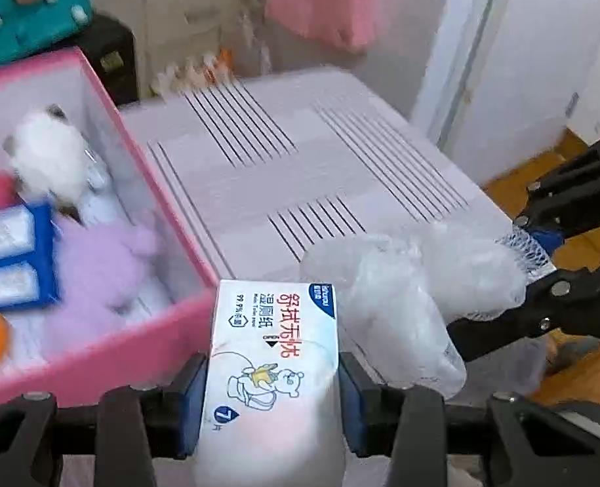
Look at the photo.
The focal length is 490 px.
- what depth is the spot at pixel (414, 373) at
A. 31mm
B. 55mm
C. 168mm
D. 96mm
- C
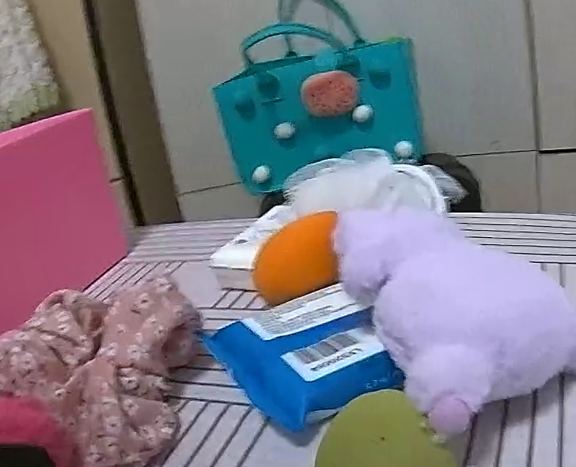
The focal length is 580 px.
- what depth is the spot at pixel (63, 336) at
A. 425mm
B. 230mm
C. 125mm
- B
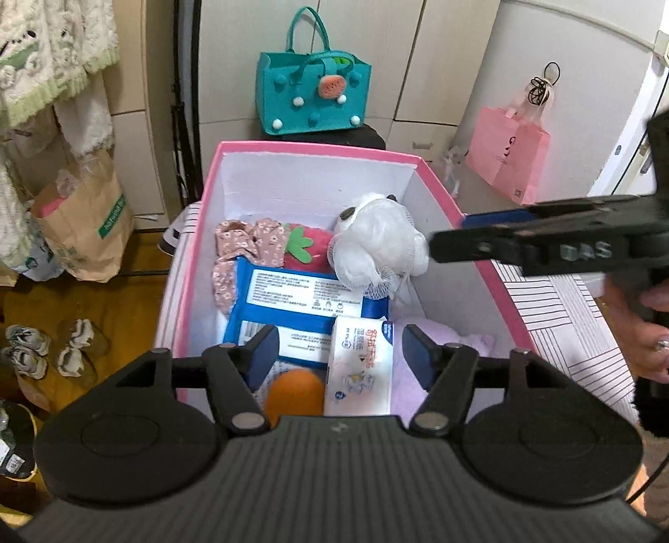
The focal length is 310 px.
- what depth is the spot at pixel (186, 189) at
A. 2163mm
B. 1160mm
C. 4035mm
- B
